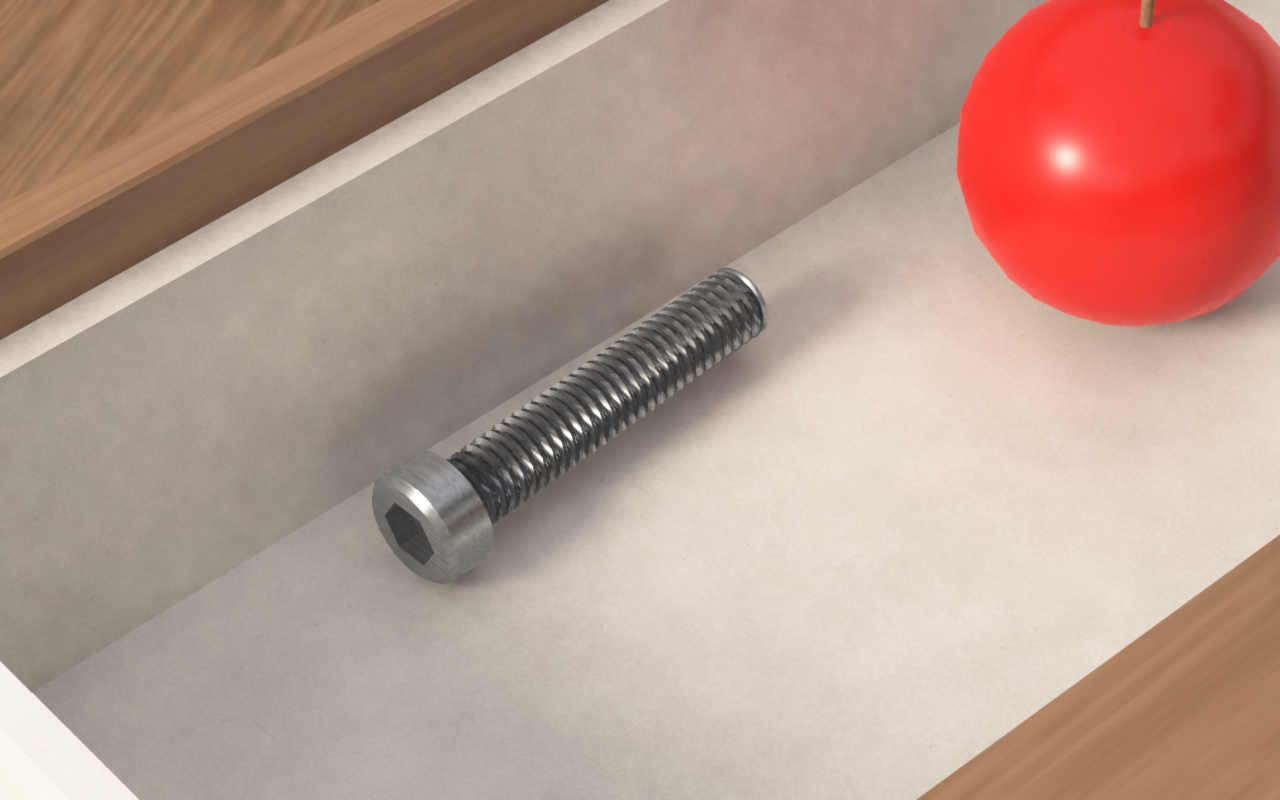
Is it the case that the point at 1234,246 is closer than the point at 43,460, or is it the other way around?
the point at 43,460

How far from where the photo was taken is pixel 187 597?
69.7 cm

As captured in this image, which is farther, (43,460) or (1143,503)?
(1143,503)

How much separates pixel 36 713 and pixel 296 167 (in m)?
0.14

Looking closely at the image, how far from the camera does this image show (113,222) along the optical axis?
0.64m

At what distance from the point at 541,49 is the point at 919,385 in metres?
0.11

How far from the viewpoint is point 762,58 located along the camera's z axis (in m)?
0.73

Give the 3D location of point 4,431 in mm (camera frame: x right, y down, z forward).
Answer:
(-113, 6, 637)

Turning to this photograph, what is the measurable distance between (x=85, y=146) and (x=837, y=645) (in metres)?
2.25

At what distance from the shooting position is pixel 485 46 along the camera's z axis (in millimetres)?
683

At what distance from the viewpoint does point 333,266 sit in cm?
67.4

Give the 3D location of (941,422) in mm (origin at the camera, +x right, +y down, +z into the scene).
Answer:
(61, 5, 726)

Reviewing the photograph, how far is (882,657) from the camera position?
2.235 ft

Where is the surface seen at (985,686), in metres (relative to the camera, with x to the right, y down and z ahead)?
(0.065, 0.054, 0.675)

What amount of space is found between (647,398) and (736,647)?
0.06 metres

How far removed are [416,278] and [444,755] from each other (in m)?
0.09

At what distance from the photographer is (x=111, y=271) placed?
0.65 metres

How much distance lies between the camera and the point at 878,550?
0.70m

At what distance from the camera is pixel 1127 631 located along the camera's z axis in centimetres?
68.4

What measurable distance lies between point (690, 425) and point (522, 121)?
7.7cm
